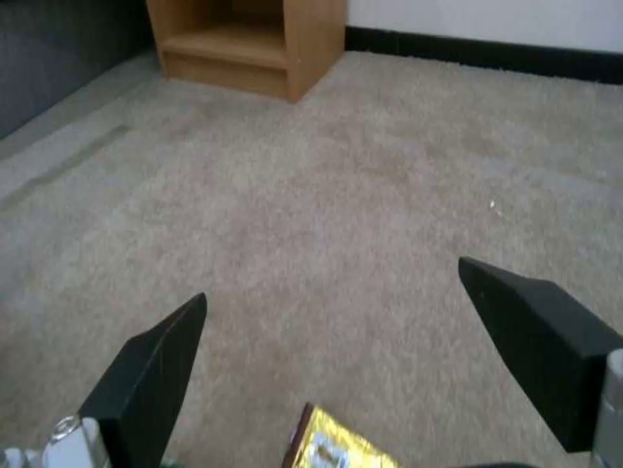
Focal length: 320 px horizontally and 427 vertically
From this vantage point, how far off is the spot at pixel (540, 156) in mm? 519 mm.
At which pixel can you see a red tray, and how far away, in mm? Not in this picture.
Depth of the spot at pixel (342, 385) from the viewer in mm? 295 mm.
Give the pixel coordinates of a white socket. Not visible.
